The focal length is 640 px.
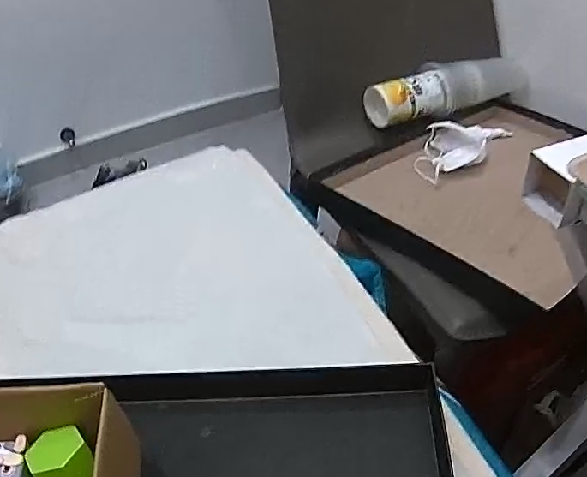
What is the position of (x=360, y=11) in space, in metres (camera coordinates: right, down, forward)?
(0.101, -0.325, 0.872)

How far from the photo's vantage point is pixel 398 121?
88.3cm

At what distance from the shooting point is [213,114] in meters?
1.814

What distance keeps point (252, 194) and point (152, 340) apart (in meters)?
0.236

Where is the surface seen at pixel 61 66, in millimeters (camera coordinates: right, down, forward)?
(-581, -460, 1533)

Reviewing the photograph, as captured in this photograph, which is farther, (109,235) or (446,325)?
(109,235)

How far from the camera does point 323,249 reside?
661 mm

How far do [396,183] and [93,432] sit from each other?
501 millimetres

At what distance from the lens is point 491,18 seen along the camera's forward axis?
3.170 ft

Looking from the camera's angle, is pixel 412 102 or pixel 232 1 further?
pixel 232 1

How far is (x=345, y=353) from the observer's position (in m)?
0.549

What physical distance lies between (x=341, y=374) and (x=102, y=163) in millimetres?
1356

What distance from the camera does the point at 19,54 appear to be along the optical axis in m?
1.461

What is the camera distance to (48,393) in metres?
0.410

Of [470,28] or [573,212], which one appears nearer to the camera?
[573,212]

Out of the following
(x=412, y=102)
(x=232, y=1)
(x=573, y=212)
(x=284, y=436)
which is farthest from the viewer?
(x=232, y=1)

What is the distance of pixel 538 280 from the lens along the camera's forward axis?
0.634m

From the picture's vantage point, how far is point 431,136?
2.861 feet

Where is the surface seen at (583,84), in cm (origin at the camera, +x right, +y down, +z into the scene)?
(43.2, -23.8, 86.4)

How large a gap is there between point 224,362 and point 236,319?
5.3 cm

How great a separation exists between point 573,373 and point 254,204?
511mm

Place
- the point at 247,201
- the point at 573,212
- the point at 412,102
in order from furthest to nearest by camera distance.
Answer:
the point at 412,102, the point at 247,201, the point at 573,212

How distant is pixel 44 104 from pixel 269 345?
126.8 cm
